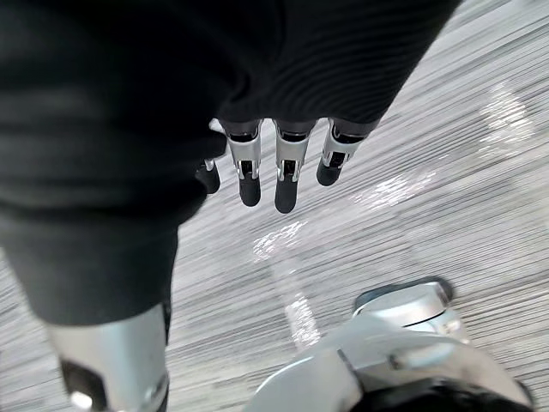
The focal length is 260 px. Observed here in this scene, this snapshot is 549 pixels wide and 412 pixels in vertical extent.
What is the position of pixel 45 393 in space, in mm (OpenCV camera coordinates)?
(-737, 585, 843)

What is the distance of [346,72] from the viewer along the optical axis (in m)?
0.065

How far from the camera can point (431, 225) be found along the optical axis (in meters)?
0.483

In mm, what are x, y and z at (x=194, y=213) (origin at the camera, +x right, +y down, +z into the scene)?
(-17, -1, 61)

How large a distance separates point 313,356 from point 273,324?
16.94 inches

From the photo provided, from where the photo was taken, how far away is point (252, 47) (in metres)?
0.049

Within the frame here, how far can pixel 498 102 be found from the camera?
0.466 metres

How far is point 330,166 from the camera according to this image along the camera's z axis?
0.160m

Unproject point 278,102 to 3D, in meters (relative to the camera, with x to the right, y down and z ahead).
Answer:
(0.003, -0.033, 0.073)

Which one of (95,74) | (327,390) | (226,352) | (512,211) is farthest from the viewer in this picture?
(226,352)

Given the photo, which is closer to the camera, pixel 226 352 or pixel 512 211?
pixel 512 211

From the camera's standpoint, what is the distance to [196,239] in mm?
689

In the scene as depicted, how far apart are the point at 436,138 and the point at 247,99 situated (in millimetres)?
554

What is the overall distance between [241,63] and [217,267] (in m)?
0.634

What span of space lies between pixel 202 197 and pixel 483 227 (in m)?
0.557

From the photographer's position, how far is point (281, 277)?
58.1 centimetres

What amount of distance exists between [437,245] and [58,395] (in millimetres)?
1164

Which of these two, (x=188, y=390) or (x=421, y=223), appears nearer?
(x=421, y=223)

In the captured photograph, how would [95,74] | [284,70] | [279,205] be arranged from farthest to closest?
1. [279,205]
2. [284,70]
3. [95,74]

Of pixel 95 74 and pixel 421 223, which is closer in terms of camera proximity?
pixel 95 74

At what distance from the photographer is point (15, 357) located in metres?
0.922

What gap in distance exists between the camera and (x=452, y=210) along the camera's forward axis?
1.552 feet

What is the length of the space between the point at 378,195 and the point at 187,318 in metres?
0.553
